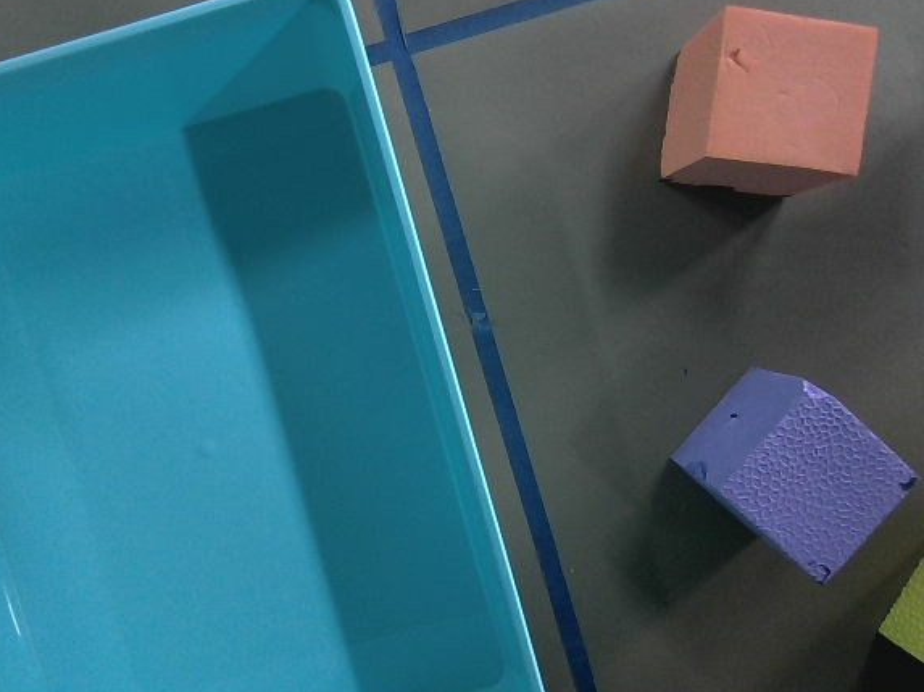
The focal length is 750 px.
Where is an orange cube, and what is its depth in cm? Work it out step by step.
Location: (771, 87)
Endpoints: (671, 89), (864, 117)
Span in the image = sqrt((864 - 671)^2 + (117 - 89)^2) = 195 px
Real span: about 8.1 cm
Distance = focal length * real span / span in the image = 750 * 8.1 / 195 = 31.2 cm
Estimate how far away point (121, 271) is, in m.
0.360
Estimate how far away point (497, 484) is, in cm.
36.6
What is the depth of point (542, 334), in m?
0.363
